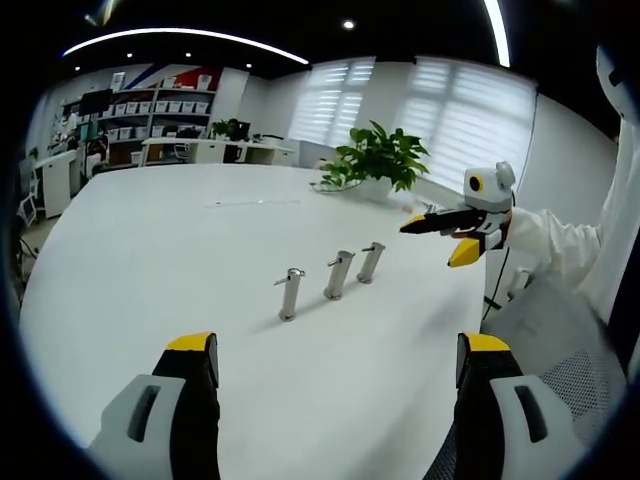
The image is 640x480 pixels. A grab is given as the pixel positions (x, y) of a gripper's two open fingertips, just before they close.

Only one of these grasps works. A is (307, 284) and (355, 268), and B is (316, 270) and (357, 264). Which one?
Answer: A

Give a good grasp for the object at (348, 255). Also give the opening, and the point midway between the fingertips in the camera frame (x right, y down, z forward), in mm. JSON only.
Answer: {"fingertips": [[322, 262], [348, 290]], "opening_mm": 60, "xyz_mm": [1, 39, 264]}

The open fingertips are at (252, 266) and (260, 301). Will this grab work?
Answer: No

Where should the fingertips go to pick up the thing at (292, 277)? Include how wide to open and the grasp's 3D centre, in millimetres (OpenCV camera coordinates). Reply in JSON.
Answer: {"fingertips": [[276, 279], [301, 312]], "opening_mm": 54, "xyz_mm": [-48, 53, 211]}

